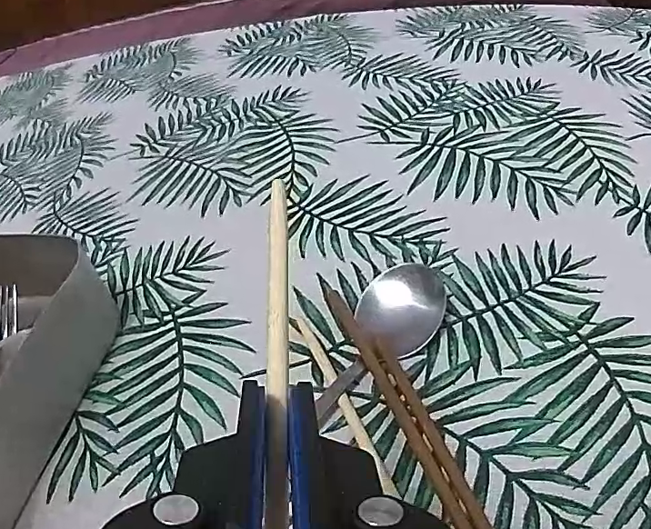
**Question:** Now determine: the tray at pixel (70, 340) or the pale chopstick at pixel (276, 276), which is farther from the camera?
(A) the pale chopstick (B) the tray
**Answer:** (B)

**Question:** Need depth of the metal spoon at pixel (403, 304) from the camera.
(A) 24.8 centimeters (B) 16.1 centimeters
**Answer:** (A)

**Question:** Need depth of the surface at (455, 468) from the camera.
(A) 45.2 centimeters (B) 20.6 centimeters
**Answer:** (B)

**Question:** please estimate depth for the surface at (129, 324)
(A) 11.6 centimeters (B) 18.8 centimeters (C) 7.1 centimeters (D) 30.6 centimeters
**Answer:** (D)

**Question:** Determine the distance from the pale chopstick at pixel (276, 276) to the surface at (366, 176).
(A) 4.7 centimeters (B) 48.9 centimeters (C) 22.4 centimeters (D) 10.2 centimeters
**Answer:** (C)

